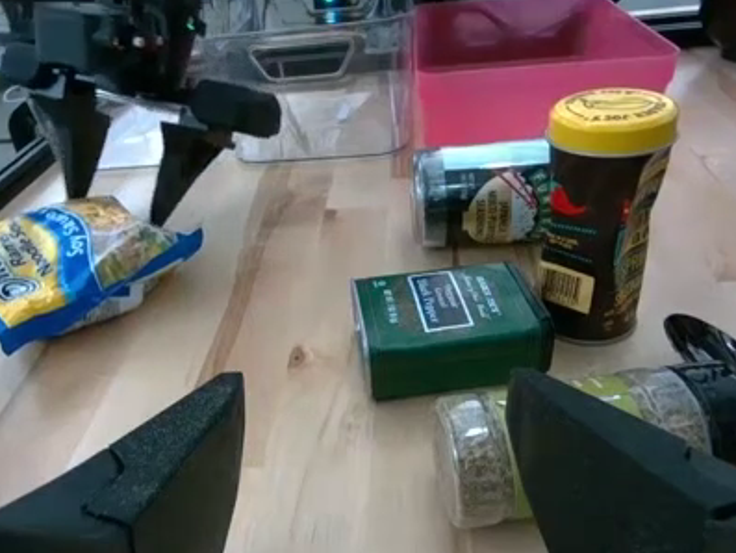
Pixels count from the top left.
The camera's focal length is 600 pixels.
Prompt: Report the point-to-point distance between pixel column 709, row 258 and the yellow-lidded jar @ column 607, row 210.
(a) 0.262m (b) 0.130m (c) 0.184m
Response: (b)

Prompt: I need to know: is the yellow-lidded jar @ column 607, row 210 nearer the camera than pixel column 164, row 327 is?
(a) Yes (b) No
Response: (a)

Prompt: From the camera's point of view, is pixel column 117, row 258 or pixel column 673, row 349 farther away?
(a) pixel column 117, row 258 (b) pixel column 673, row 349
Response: (a)

